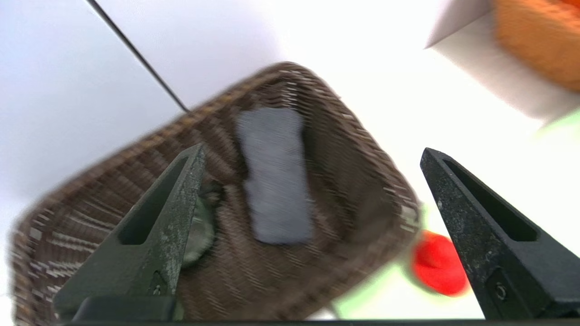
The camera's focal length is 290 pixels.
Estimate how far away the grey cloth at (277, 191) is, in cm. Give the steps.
True span ≈ 12.6 cm
Endpoints: (267, 108), (284, 243)
Apparent span = √((284 - 267)² + (243 - 108)²) = 136 px
Distance = focal length · true span / apparent span = 290 · 12.6 / 136 = 26.9 cm
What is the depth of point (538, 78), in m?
0.325
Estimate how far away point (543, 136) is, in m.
0.290
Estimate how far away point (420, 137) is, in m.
0.324
